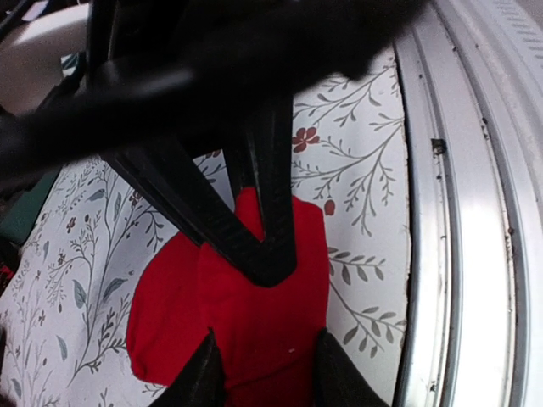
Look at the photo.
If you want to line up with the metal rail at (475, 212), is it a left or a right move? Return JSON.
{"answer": "right"}
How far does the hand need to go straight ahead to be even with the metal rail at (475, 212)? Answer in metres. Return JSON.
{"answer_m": 0.028}
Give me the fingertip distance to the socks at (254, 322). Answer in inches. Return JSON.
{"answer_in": 0.6}
